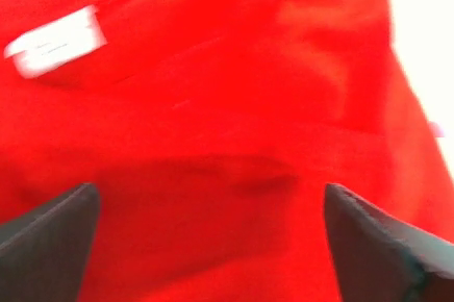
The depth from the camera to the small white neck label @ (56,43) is 151 mm.
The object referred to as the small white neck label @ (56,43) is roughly 33 mm long.
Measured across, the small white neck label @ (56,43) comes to 15 mm.
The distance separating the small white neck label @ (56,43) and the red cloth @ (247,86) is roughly 76 mm.
